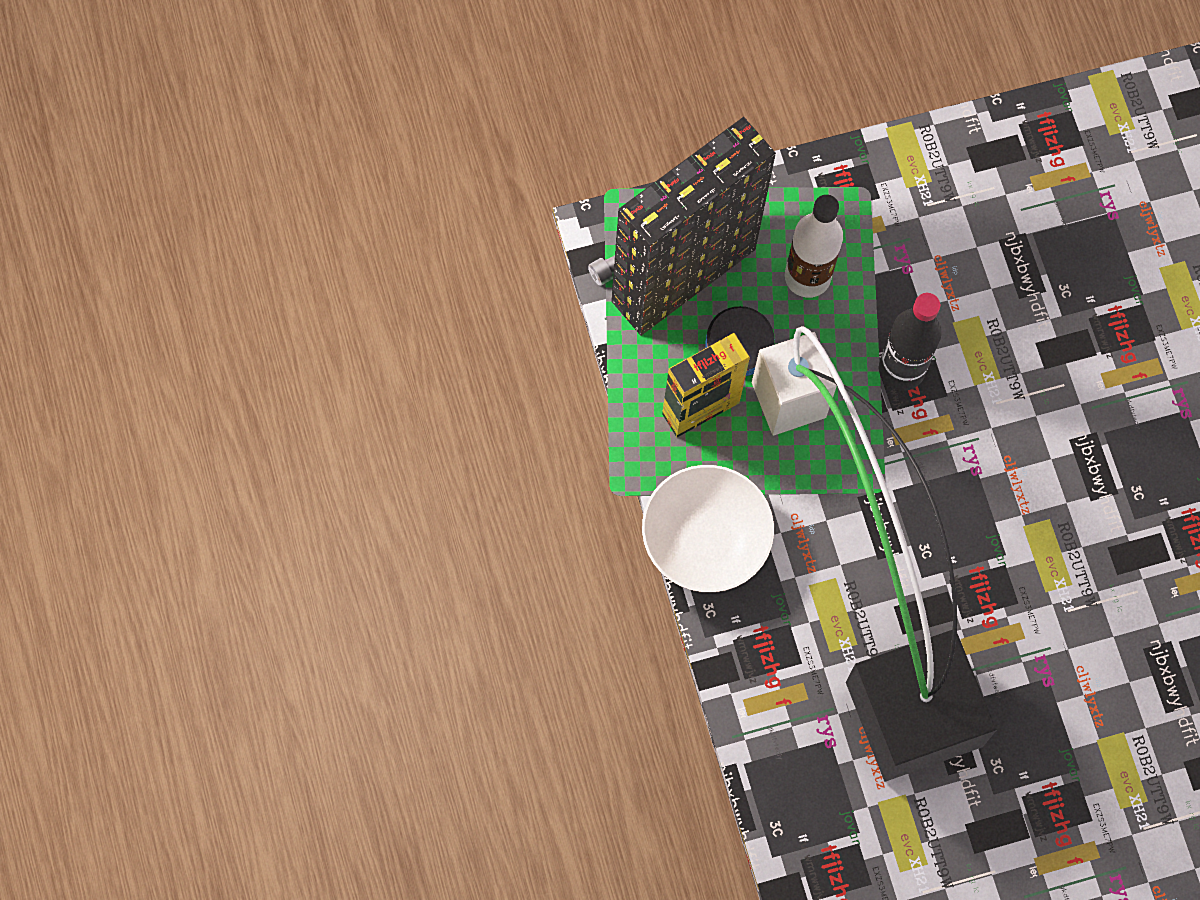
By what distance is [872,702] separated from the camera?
123.69 inches

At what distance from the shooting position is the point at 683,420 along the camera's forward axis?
3289 millimetres

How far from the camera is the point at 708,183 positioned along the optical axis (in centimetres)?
311.5

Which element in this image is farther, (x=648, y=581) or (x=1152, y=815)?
(x=648, y=581)

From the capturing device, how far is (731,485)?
10.826 feet

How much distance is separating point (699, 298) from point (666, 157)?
3.543 feet

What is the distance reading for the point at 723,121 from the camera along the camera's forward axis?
14.646 feet

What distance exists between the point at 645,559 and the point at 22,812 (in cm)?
104.0

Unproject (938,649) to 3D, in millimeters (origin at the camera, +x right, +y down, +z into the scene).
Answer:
(401, 236, 3163)

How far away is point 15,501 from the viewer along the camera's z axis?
424.1 centimetres

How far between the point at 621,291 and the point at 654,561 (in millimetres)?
345

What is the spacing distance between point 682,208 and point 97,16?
1738mm

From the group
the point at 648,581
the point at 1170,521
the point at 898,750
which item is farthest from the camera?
the point at 648,581

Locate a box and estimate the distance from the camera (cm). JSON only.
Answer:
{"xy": [691, 225], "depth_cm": 313.7}

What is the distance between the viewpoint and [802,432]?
11.001 feet

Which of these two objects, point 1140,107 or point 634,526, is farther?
point 634,526

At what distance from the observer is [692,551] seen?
129.94 inches

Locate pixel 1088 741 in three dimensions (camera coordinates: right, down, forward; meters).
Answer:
(0.593, 0.354, 3.245)
